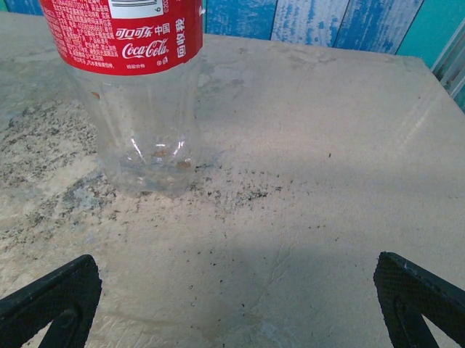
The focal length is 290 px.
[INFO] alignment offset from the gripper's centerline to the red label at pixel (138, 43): 1.6 in to the left / 2.6 in up
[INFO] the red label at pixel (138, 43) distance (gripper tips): 3.8 in
